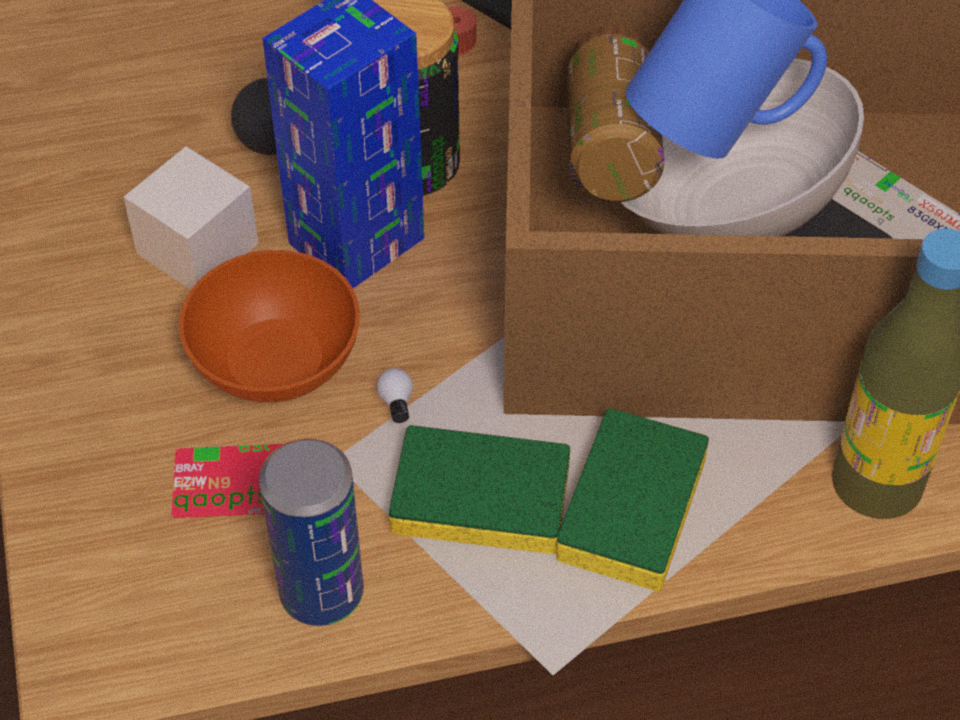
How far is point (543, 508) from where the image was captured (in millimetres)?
1152

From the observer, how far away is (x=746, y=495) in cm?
118.9

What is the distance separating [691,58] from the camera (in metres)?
1.147

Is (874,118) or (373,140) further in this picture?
(874,118)

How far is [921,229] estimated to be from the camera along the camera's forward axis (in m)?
1.276

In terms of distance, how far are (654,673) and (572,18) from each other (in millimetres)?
792

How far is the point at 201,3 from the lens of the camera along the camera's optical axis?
1.474 metres

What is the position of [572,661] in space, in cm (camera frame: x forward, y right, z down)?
(187.7, 9.5, 30.8)

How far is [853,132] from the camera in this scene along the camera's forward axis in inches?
48.35

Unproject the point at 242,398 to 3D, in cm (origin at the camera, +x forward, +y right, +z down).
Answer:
(120.3, -15.6, 2.5)

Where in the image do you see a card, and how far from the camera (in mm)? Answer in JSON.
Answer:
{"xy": [218, 480], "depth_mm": 1195}

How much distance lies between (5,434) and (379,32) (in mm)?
364

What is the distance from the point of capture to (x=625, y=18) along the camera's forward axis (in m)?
1.325

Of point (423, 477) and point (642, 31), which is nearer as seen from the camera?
point (423, 477)

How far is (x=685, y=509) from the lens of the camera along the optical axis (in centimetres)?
115.0

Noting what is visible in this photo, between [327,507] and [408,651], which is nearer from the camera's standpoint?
[327,507]

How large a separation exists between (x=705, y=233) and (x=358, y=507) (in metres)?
0.286

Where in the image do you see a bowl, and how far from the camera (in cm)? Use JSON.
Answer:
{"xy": [270, 325], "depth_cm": 126.9}

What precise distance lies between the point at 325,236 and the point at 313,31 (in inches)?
6.23
